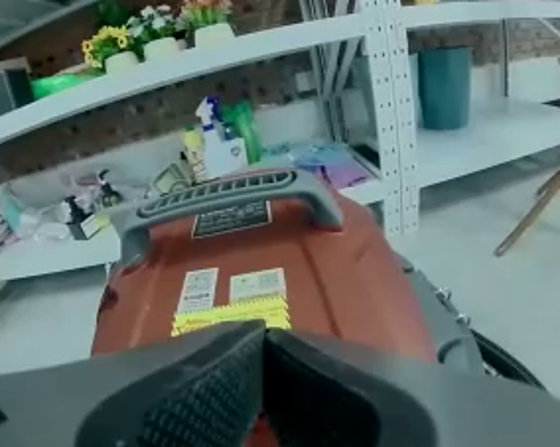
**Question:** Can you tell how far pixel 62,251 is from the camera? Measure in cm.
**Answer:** 81.2 centimeters, roughly.

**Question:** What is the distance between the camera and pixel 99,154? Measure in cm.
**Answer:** Estimated at 126.2 centimeters.

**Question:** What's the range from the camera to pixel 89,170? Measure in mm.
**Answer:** The depth is 1269 millimeters.

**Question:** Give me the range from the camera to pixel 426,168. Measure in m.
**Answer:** Close to 0.786 meters.

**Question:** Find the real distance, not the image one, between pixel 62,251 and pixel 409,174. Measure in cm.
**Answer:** Close to 104.6 centimeters.

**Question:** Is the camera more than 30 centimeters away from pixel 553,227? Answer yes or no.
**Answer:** Yes

